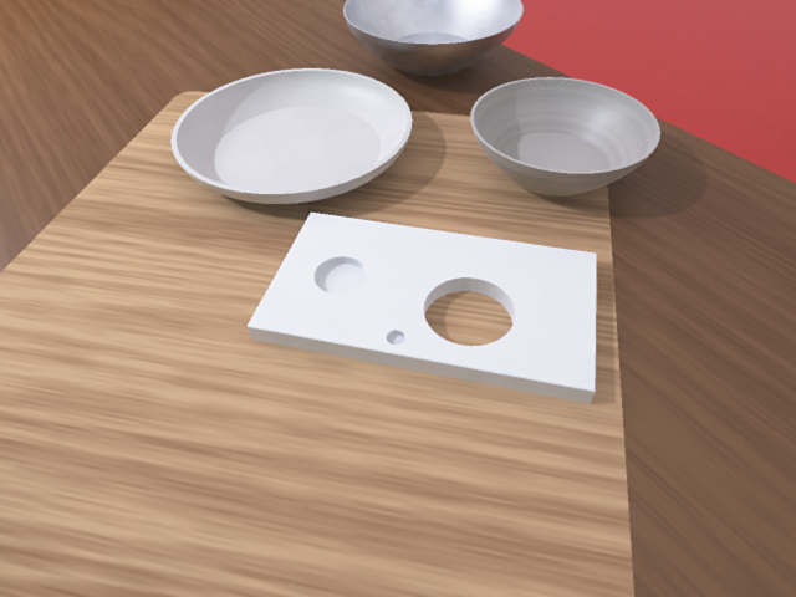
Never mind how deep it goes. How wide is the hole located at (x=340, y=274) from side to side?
1 inch.
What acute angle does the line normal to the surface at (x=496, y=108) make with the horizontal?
32 degrees.
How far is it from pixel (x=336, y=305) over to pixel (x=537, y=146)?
8 inches.
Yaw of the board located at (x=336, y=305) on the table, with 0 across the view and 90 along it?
14 degrees.
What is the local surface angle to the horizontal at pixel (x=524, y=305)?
0 degrees.
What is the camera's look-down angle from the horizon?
47 degrees.
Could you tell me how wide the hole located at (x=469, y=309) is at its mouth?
2 inches.
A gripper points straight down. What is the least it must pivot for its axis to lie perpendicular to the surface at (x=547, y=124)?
46 degrees.
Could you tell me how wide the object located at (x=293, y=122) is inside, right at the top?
6 inches.
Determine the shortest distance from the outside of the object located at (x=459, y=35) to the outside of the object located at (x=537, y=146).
2 inches.
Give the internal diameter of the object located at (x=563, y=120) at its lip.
4 inches.
